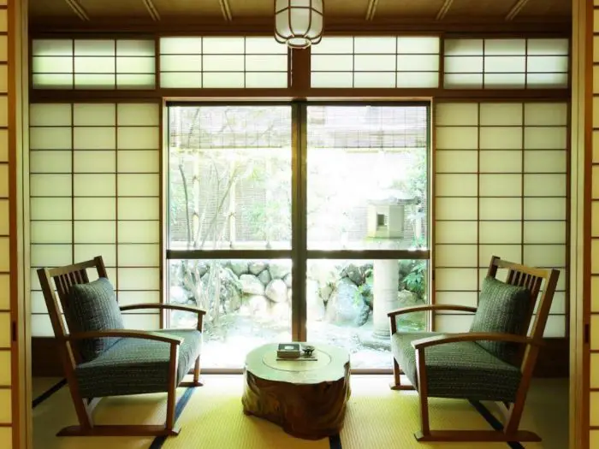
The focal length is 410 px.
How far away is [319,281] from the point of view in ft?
12.1

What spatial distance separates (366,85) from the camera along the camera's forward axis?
11.7 ft

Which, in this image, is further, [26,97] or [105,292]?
[105,292]

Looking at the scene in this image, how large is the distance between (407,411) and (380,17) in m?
3.09

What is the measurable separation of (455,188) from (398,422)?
195cm

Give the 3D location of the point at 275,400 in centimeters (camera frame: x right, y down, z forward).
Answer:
(-14, 106, 250)

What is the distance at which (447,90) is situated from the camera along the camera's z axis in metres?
3.52

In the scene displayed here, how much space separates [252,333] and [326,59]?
2530 mm

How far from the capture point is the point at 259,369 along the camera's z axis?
2.63 m

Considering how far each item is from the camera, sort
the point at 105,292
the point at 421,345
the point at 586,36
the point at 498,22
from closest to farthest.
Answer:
the point at 586,36 < the point at 421,345 < the point at 105,292 < the point at 498,22

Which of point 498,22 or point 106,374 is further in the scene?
point 498,22

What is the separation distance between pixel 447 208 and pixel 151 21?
2.97 metres

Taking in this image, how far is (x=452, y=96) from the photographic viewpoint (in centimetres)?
352

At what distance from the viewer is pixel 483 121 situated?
11.7 ft

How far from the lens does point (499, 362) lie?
254cm

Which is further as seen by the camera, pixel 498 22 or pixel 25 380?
pixel 498 22

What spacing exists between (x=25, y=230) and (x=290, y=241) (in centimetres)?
217

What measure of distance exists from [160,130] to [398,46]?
2.16 m

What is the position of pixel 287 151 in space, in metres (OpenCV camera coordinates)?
(-0.11, -0.64, 3.62)

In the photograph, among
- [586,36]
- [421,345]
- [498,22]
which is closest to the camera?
[586,36]

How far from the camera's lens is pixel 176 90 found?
138 inches

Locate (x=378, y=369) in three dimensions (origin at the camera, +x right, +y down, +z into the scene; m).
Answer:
(0.68, 1.24, 3.55)

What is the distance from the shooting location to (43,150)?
3.56m
